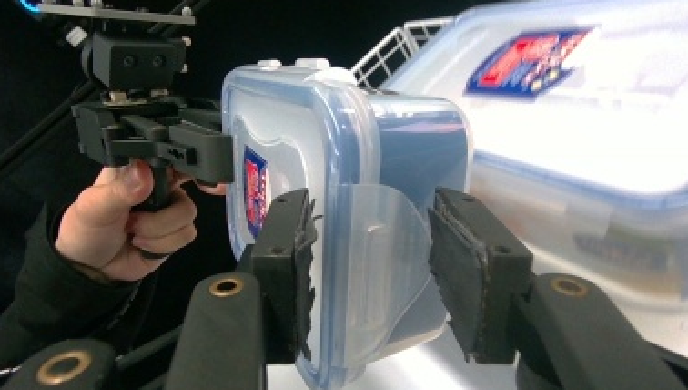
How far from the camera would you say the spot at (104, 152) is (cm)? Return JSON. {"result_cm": 21.7}
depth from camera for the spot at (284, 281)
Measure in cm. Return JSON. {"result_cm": 7.2}
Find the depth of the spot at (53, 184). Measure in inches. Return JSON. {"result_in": 39.2}
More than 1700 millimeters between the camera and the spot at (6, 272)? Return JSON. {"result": false}
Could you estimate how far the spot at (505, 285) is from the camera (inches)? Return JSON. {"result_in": 2.9}
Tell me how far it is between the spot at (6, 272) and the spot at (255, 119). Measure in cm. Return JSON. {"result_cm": 119.9}
